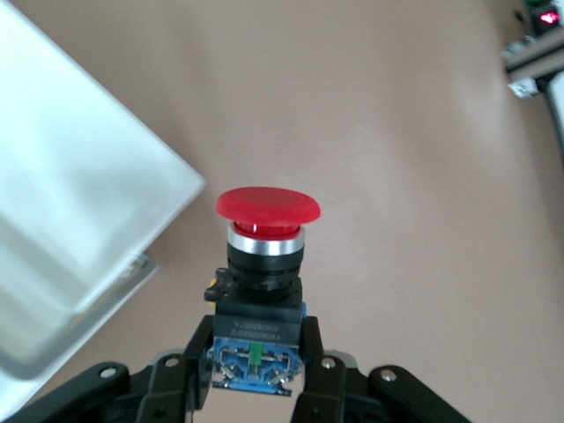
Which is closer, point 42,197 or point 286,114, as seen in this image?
point 42,197

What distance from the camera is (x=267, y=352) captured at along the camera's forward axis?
0.129 meters

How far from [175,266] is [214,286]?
35.5 cm

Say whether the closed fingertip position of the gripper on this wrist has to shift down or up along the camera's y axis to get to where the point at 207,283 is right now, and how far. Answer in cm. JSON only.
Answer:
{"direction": "down", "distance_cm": 3.7}

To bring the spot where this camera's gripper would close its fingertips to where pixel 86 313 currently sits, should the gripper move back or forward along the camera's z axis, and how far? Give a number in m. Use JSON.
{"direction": "forward", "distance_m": 0.110}

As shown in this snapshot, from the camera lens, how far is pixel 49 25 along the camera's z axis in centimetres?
42.2

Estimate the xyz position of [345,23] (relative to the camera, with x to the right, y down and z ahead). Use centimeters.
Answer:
(8.2, -25.6, 45.7)

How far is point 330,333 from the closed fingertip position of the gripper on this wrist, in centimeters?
35.6

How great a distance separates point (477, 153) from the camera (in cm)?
48.8

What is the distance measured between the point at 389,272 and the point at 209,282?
256 mm

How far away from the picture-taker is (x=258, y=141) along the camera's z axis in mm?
459

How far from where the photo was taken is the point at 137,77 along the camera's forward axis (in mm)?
437

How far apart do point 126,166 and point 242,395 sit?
363mm

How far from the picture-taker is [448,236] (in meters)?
0.495

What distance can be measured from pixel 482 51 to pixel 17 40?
54.8 centimetres

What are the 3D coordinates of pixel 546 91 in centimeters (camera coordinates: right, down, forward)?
(38.1, -17.7, 49.0)

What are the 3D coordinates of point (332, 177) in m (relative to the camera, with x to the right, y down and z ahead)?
(0.067, -0.049, 0.473)

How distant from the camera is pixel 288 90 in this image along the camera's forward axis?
0.457 metres

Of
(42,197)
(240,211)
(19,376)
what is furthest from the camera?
(42,197)

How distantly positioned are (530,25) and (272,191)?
1.788 ft

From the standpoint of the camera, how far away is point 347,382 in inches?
4.41

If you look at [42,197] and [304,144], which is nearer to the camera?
[42,197]

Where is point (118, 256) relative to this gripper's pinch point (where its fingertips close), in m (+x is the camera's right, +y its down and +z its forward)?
(-0.137, -0.021, 0.139)

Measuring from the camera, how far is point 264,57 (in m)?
0.451

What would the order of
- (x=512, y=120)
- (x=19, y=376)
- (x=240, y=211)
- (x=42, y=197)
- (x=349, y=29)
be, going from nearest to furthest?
(x=240, y=211) → (x=19, y=376) → (x=42, y=197) → (x=349, y=29) → (x=512, y=120)

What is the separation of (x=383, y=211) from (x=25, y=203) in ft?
1.359

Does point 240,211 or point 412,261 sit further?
point 412,261
